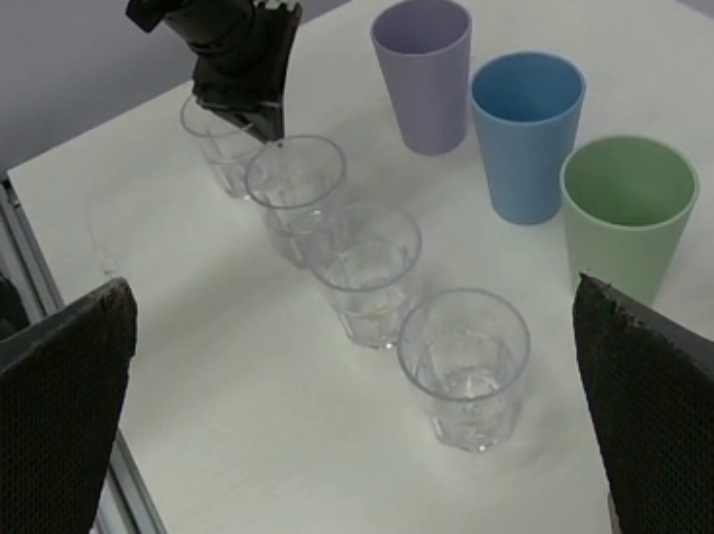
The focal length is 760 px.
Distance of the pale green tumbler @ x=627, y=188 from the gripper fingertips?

43.9 centimeters

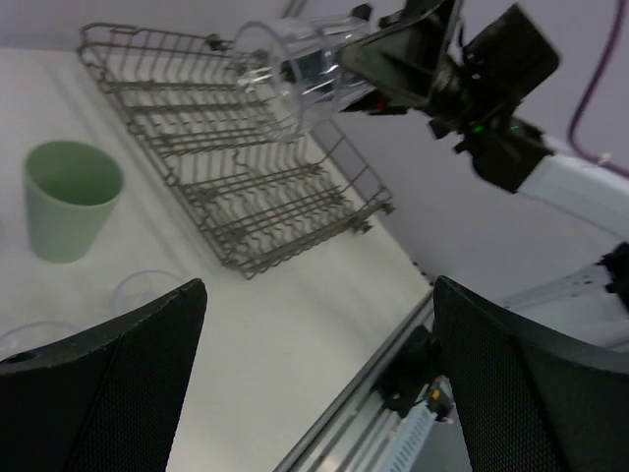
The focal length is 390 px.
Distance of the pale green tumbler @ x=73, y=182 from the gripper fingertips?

39.1 centimeters

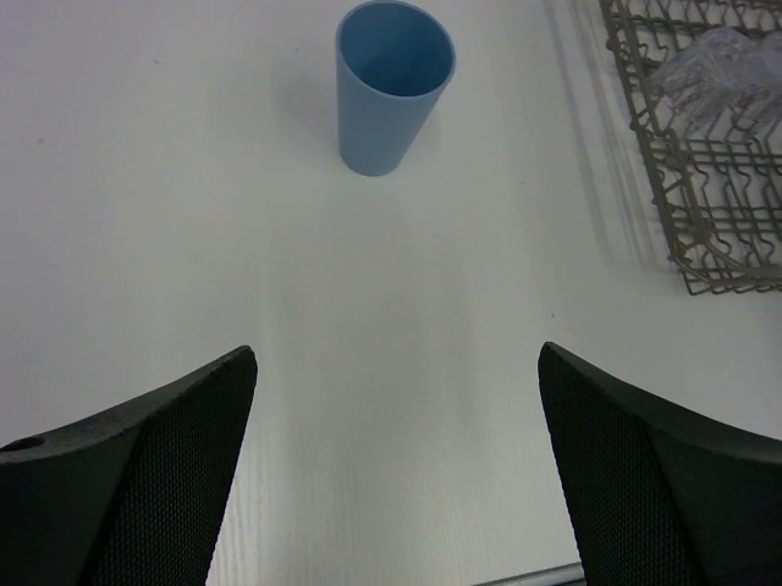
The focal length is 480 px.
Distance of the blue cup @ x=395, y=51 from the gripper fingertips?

31.6 centimeters

